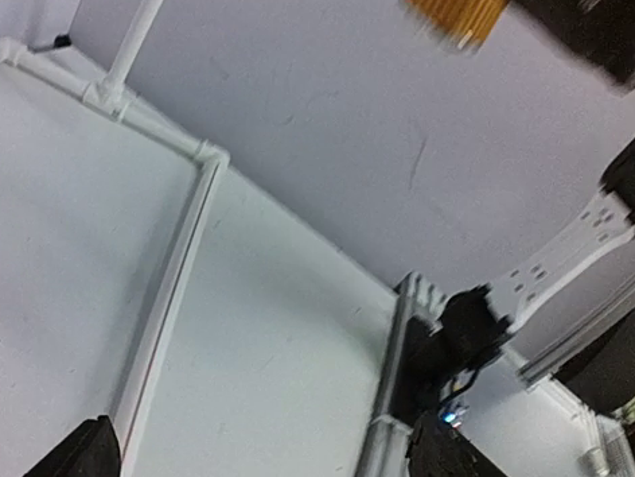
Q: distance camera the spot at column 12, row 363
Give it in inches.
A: The spot at column 12, row 363 sits about 12.1 inches away.
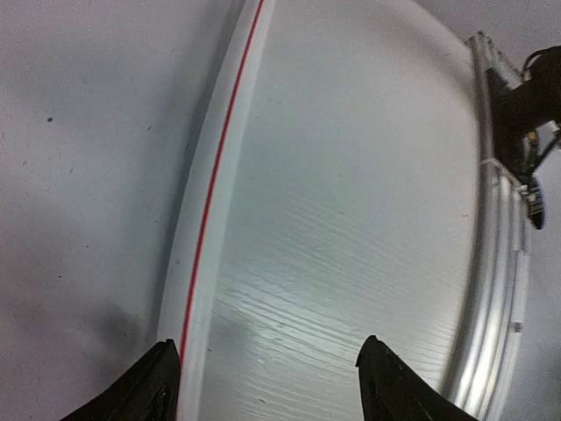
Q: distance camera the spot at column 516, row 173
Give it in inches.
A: The spot at column 516, row 173 sits about 11.2 inches away.
